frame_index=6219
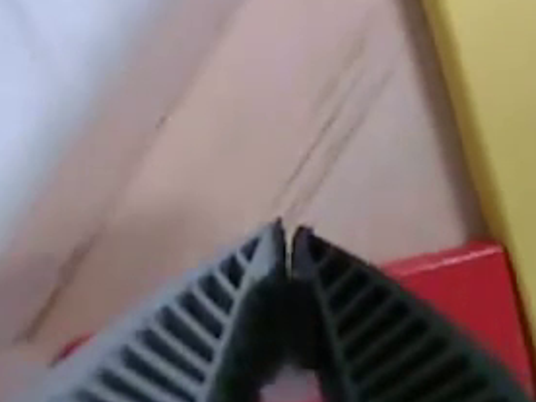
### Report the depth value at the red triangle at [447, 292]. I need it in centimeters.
The distance from the camera to the red triangle at [447, 292] is 14.3cm.

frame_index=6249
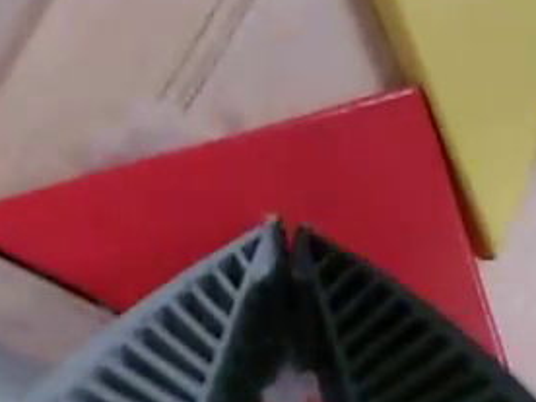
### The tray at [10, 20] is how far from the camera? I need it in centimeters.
From the viewpoint of this photo, the tray at [10, 20] is 13.8cm away.

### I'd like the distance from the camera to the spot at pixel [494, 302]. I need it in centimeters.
The image puts the spot at pixel [494, 302] at a depth of 14.6cm.

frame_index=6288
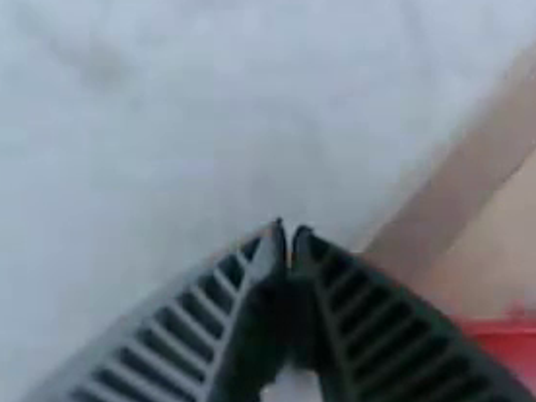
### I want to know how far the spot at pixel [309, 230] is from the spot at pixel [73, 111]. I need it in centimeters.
The Euclidean distance from the spot at pixel [309, 230] to the spot at pixel [73, 111] measures 4.1cm.

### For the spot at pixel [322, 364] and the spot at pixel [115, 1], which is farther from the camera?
Looking at the spot at pixel [322, 364] and the spot at pixel [115, 1], the one further back is the spot at pixel [115, 1].

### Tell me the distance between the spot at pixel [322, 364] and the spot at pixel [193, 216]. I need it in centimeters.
distance from the spot at pixel [322, 364] to the spot at pixel [193, 216] is roughly 3.8cm

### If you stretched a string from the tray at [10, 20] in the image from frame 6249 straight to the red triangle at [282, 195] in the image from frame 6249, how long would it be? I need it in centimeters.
Straight-line distance, the tray at [10, 20] in the image from frame 6249 to the red triangle at [282, 195] in the image from frame 6249: 5.0cm.

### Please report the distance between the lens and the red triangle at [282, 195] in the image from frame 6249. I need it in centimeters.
Measured from the camera, the red triangle at [282, 195] in the image from frame 6249 is 14.0cm away.

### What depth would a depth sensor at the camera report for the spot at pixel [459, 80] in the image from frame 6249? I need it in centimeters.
Relative to the camera, the spot at pixel [459, 80] in the image from frame 6249 sits at a depth of 14.4cm.

